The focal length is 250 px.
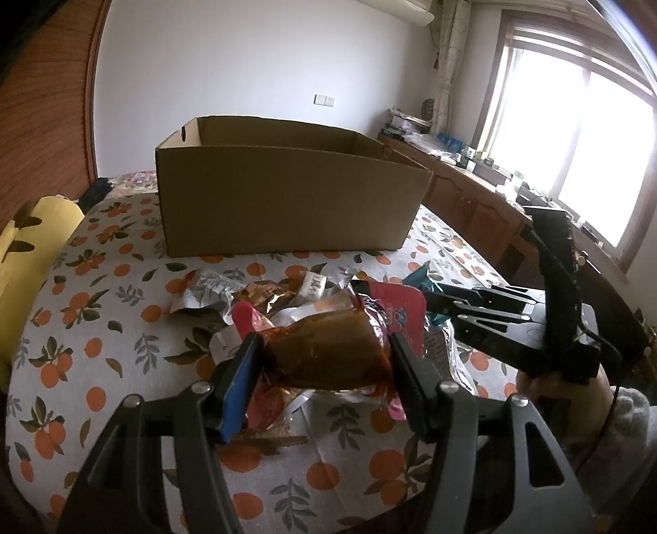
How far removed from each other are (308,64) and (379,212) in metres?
1.95

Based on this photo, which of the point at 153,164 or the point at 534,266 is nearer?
the point at 534,266

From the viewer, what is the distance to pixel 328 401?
0.17 m

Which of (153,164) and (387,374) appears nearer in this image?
(387,374)

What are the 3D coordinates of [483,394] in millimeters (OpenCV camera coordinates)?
(151, 117, 187)

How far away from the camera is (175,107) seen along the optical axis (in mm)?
1326

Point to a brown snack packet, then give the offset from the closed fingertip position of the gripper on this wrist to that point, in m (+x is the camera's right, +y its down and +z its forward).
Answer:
(329, 353), offset (0.001, -0.003, -0.035)

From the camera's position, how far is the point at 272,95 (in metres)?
1.56

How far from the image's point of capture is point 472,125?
1525mm

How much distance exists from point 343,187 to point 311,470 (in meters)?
0.25

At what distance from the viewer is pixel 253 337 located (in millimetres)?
99

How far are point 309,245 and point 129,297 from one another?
20.8cm

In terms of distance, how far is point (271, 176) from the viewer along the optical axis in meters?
0.22

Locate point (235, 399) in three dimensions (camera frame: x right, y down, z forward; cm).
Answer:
(-3.0, 4.2, 7.1)

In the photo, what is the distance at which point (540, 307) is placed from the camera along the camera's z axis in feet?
0.49

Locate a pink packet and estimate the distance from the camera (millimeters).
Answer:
[394, 312], 133 millimeters

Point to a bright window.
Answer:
[583, 144]

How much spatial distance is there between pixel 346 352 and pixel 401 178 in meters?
0.23

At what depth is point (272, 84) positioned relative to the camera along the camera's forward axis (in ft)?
4.91

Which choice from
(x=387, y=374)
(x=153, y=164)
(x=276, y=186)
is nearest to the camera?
(x=387, y=374)
